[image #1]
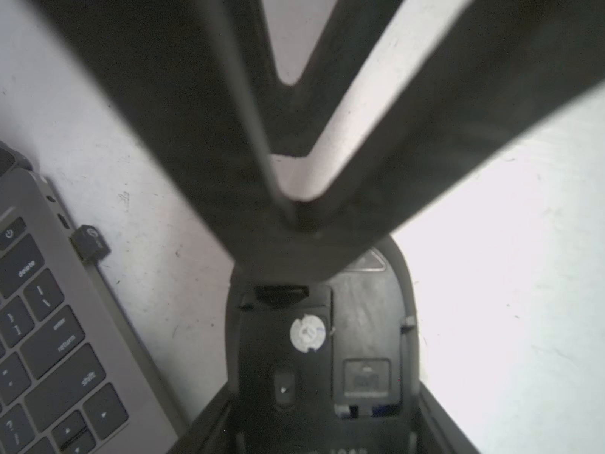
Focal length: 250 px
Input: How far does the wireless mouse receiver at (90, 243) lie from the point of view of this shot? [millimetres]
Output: 115mm
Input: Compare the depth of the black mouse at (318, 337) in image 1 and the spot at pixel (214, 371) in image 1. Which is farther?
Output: the spot at pixel (214, 371) in image 1
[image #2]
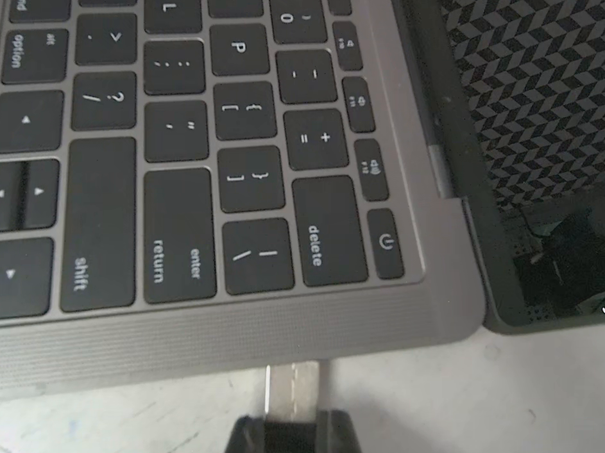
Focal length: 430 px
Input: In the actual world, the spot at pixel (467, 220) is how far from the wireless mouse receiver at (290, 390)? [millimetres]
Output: 58mm
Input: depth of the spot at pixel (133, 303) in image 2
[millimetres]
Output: 93mm
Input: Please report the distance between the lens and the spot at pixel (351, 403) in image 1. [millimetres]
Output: 80mm
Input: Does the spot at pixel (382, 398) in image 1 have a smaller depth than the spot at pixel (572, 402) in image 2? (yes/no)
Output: yes
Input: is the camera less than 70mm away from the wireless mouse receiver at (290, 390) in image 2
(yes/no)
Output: no
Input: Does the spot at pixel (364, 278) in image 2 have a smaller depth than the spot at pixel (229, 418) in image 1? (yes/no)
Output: no
